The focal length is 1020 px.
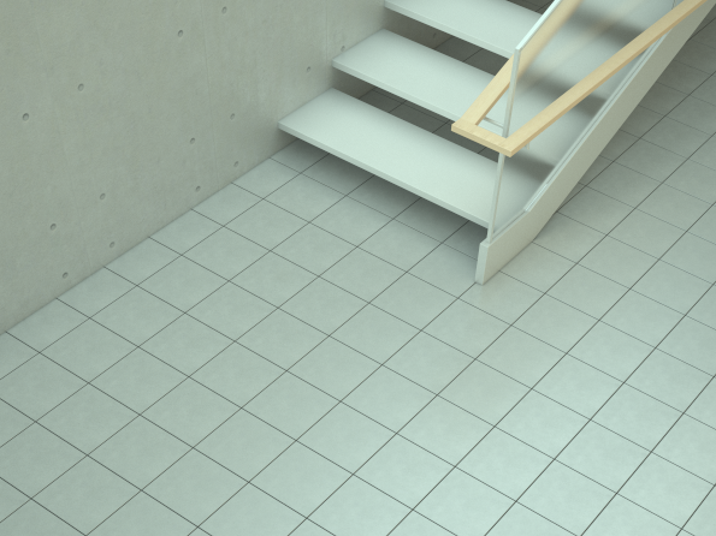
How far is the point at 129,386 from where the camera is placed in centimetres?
486

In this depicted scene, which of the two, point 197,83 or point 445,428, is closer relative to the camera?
point 445,428

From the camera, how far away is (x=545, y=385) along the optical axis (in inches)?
195

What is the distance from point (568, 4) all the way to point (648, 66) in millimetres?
1261

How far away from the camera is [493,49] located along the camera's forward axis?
6441 millimetres

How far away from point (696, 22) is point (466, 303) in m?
2.30

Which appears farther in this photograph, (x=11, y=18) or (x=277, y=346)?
(x=277, y=346)

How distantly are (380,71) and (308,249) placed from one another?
1.28 meters

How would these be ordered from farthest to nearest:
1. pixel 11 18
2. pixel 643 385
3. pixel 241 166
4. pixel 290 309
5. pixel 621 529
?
1. pixel 241 166
2. pixel 290 309
3. pixel 643 385
4. pixel 11 18
5. pixel 621 529

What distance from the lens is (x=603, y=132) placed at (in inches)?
239

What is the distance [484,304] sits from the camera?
17.8 feet

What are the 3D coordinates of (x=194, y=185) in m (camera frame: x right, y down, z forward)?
(-0.86, -0.40, 5.93)

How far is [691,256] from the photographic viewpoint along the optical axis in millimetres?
5804

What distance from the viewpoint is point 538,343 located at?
5198mm

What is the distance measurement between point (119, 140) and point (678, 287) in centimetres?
288

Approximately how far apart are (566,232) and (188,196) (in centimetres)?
204

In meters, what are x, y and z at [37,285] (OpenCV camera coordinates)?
(-1.53, 0.09, 5.22)

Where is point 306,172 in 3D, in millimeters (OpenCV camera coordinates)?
(-287, -496, 6286)

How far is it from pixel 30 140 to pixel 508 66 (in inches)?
84.4

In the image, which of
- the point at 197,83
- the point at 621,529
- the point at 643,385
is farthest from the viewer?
the point at 197,83

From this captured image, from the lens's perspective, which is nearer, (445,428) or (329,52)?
(445,428)

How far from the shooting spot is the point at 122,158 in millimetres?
5429

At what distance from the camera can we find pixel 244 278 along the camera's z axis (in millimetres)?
5521
